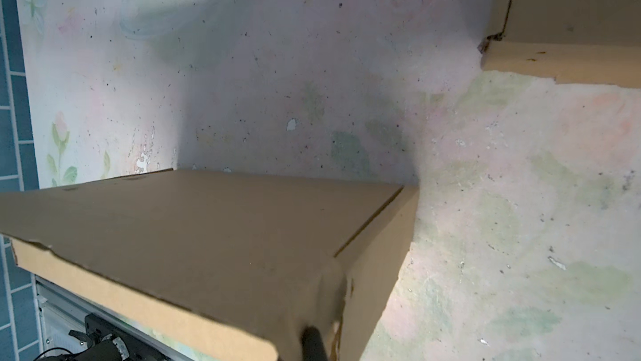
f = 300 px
How far left or right, up or down, and forward or back must the fingertips move to reach the cardboard located at 607,1?
right 15.0 centimeters; up 9.1 centimeters; forward 10.1 centimeters
